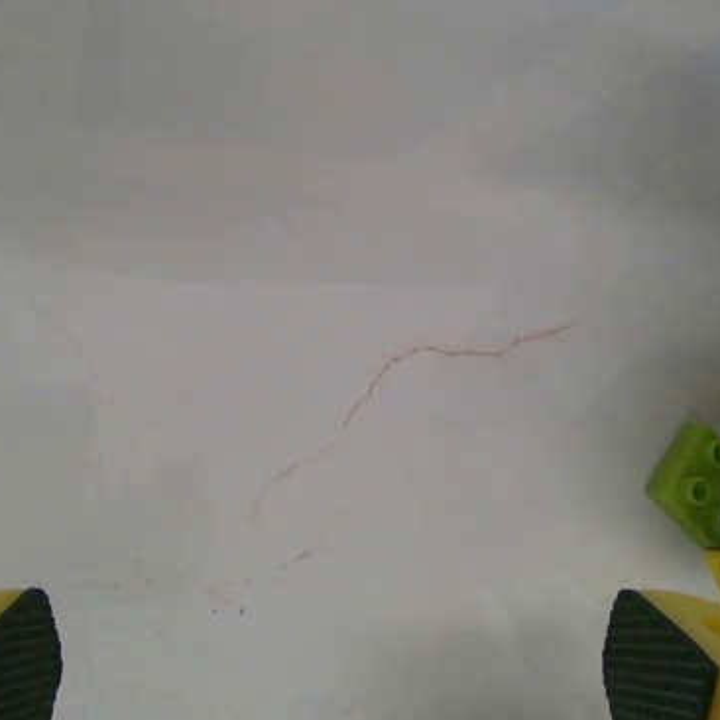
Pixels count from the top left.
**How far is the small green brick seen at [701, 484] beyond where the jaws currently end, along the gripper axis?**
About 14.9cm, forward only.

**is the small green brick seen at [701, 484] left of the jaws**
No

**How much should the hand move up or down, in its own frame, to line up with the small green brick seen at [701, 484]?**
It's 8.7cm down.

